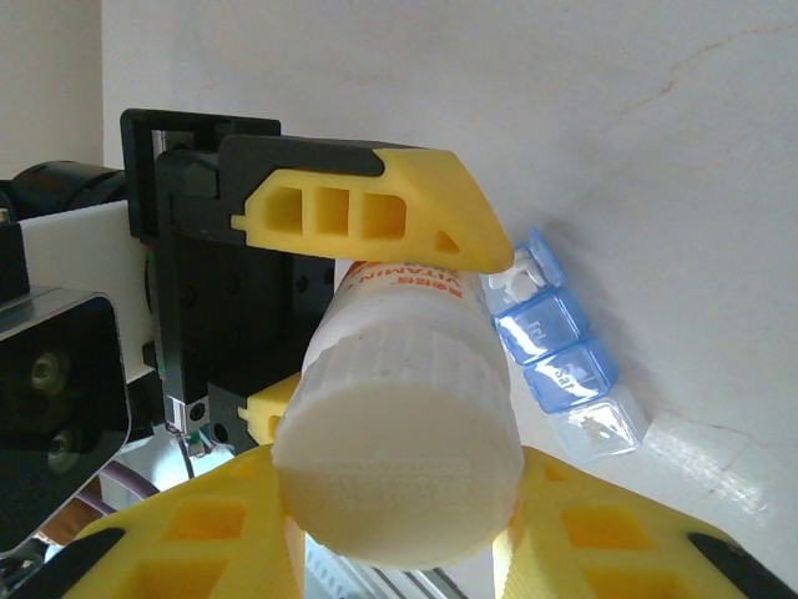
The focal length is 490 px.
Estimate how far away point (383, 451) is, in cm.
7.5
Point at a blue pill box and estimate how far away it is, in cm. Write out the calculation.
Location: (544, 325)
Opposite edges: (530, 301), (556, 351)
Apparent size = sqrt((556 - 530)^2 + (351 - 301)^2) = 56 px
Actual size: about 2.8 cm
Distance from the camera = focal length * actual size / apparent size = 490 * 2.8 / 56 = 24.5 cm
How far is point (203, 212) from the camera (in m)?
0.121
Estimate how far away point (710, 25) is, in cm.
19.5
